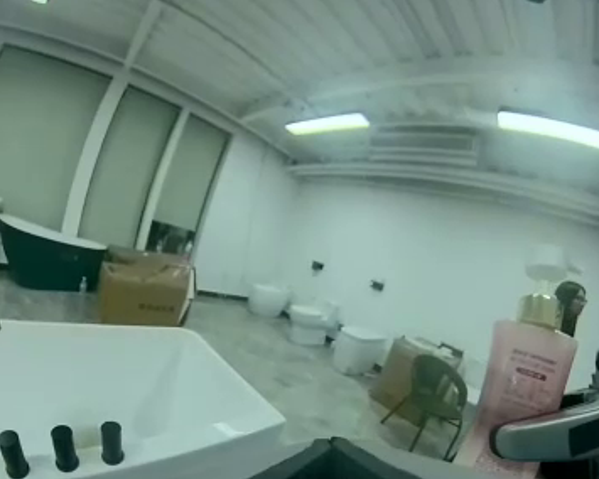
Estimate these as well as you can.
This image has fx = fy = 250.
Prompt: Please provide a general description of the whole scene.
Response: The photo shows a bright room with white walls and a tiled floor, with a white tub in the foreground and a dark freestanding tub on the left. Several white toilet-like fixtures stand along the far wall, along with cardboard boxes and a chair. A pink pump bottle is held near the gripper on the right, and a person's head is partly visible behind it.

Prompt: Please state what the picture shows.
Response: The picture shows a room of bathroom fixtures, seen from behind a gripper with a pink pump bottle beside it.

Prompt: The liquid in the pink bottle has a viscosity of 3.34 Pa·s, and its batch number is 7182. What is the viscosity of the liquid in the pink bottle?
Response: The viscosity of the liquid is 3.34 Pa·s.

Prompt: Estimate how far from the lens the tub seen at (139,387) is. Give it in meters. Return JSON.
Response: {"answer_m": 0.91}

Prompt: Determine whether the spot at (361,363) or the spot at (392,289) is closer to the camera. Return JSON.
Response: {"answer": "spot at (361,363)"}

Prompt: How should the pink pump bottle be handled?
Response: It should be held upright by its body, without pressing down on the pump.

